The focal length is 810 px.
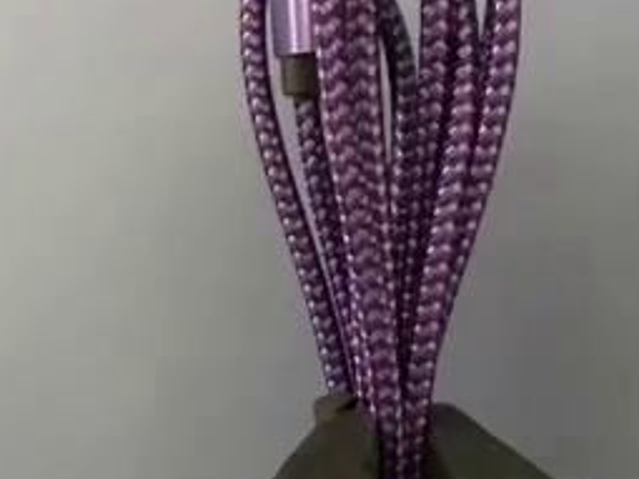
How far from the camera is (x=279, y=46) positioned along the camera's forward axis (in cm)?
10.8

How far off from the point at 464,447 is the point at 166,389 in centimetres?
7.8

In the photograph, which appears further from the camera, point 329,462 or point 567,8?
point 567,8

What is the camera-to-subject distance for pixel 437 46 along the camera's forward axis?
4.05 inches

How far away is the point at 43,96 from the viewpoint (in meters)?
0.161

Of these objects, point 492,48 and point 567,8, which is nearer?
point 492,48

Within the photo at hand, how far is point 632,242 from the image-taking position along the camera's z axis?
0.429ft

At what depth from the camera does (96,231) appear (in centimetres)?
15.6

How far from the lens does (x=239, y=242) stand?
0.148 m

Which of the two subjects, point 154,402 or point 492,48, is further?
point 154,402

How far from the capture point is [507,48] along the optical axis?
101mm

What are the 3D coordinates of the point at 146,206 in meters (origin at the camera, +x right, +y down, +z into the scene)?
(-0.033, -0.006, 0.153)

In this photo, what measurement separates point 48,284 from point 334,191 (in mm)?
75

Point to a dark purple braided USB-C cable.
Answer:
(392,114)

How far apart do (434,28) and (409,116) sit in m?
0.011

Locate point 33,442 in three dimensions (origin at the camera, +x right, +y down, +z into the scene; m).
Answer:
(-0.056, 0.040, 0.157)

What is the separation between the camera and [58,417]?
156mm
